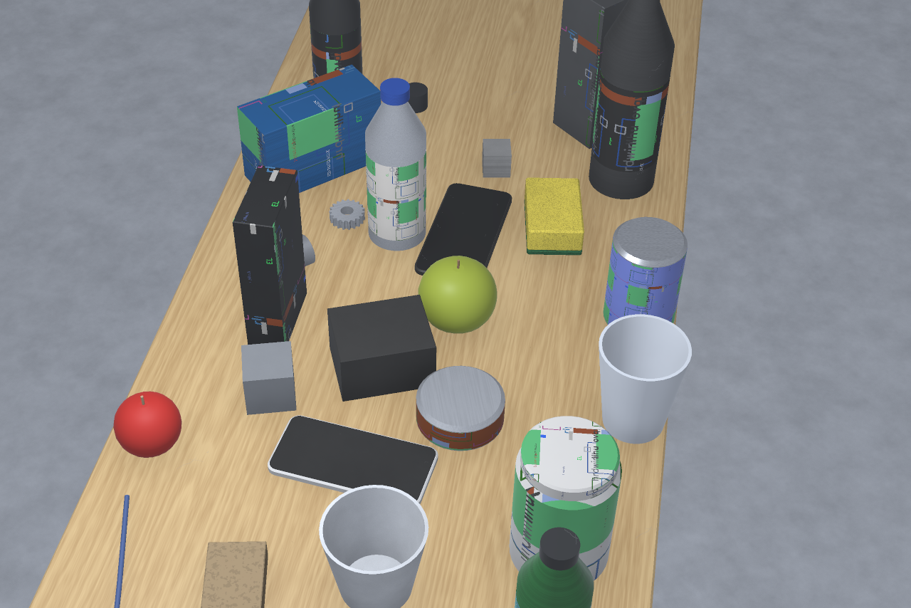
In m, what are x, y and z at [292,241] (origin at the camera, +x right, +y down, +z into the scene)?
(-0.161, -0.061, 1.354)

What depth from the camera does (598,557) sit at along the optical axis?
117.0 cm

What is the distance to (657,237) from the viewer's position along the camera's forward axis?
135.9 centimetres

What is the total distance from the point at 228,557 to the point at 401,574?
0.164 metres

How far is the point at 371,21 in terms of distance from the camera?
5.994 feet

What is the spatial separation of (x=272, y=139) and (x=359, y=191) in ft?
0.420

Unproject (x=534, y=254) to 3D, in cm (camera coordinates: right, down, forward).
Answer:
(8.7, -5.4, 150.0)

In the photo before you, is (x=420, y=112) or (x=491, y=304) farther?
(x=420, y=112)

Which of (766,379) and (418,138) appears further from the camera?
(766,379)

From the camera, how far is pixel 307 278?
1467 millimetres

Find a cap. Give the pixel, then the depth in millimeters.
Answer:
[418, 97], 1666 millimeters

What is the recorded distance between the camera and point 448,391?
4.289 feet

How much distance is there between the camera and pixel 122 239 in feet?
8.492

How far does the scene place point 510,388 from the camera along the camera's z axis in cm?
135.9

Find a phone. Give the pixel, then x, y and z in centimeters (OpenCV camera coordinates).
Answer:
[350,458], at (-9.8, 14.4, 128.1)

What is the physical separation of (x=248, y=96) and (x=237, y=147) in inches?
6.88

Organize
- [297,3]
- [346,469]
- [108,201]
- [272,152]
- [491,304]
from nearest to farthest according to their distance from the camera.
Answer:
[346,469] < [491,304] < [272,152] < [108,201] < [297,3]

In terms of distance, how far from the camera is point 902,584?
81.27 inches

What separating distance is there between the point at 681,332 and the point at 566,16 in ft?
1.518
